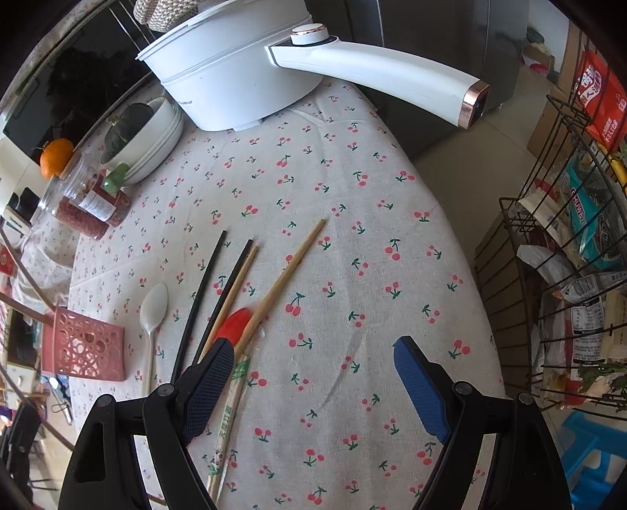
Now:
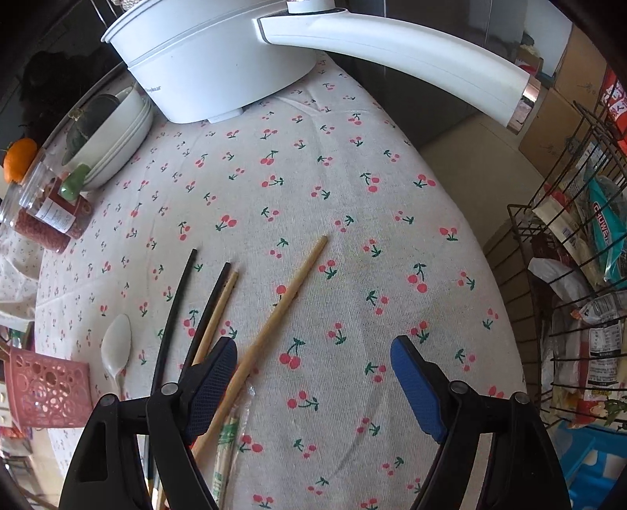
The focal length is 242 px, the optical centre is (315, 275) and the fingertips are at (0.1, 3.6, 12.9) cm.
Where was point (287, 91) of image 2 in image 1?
[299, 104]
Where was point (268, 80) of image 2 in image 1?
[281, 95]
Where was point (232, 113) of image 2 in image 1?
[253, 123]
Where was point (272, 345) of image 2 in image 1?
[280, 298]
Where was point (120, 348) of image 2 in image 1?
[156, 310]
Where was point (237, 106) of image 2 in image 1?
[257, 118]
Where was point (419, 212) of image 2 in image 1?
[398, 200]
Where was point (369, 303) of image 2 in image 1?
[354, 267]
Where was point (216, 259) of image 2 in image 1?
[242, 238]
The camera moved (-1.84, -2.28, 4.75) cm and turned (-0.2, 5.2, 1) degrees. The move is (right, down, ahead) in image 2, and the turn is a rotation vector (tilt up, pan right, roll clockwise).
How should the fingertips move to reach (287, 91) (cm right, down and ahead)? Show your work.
Same point in image 1: (299, 104)
Lens distortion: too large to triangulate
Depth ~ 21.2 cm
Right of the camera ~ -3.1 cm
Down from the camera ~ -20.7 cm
Offset = (right, down, depth) - fingertips = (-3.1, -20.7, 21.2) - (0.1, 3.6, 12.9) = (-3.2, -24.3, 8.3) cm
Between the fingers? no
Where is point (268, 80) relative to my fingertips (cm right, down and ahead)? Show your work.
Same point in image 1: (281, 95)
Lens distortion: too large to triangulate
Depth ~ 18.0 cm
Right of the camera ~ -4.7 cm
Down from the camera ~ -19.5 cm
Offset = (right, down, depth) - fingertips = (-4.7, -19.5, 18.0) - (0.1, 3.6, 12.9) = (-4.8, -23.1, 5.1) cm
Between the fingers? no
